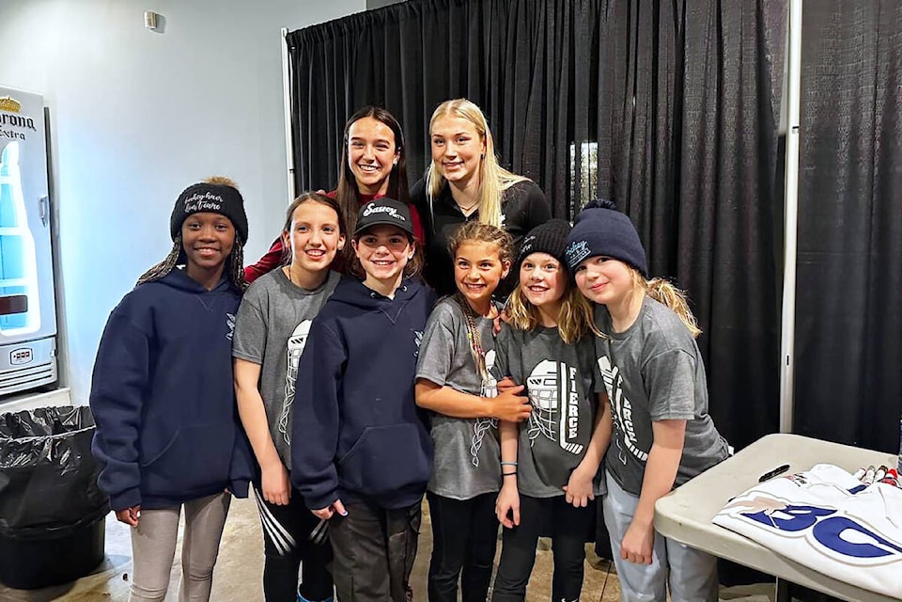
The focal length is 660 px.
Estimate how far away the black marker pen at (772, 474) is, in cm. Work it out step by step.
Opposite edges: (758, 480), (790, 465)
Real size parallel to the image plane ~ 7.3 cm
Apparent size = sqrt((790 - 758)**2 + (480 - 465)**2) = 35 px
Depth = focal length * real size / apparent size = 660 * 7.3 / 35 = 137.7 cm
